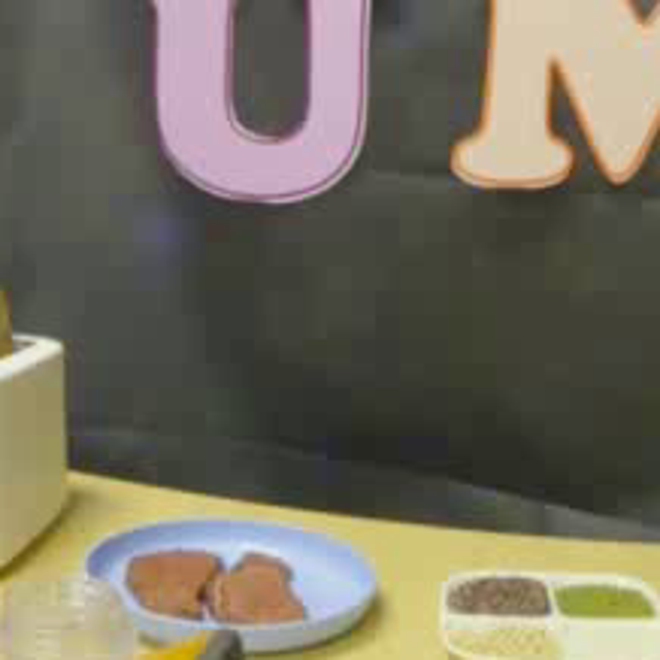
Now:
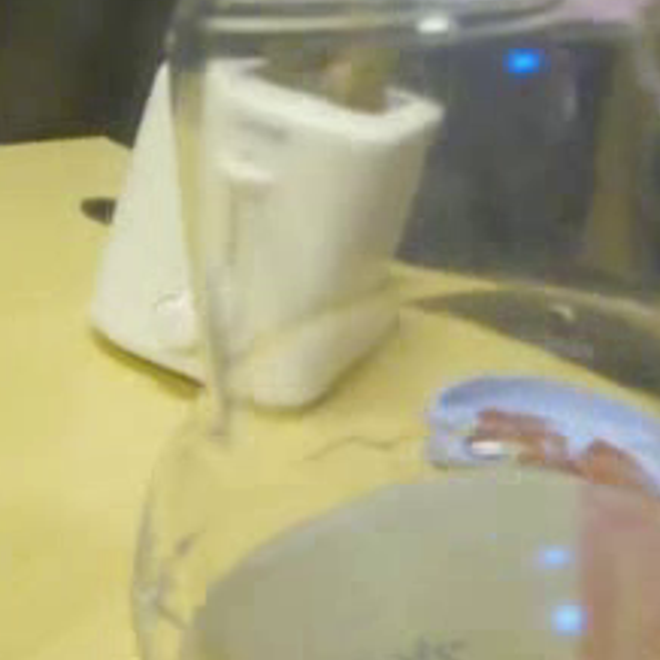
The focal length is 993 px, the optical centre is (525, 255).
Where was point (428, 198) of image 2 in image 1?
moved
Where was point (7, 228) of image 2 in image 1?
out of view
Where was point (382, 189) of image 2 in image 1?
moved
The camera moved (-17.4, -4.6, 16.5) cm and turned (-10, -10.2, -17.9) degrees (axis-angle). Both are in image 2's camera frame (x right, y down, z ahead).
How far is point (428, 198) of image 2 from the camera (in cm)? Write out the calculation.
Match in image 1: it moved, so can't triangulate
Depth by eye ≈ 6.7 cm
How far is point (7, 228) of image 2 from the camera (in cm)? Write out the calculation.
Match in image 1: out of view, so can't triangulate
Depth by eye ≈ 61.3 cm
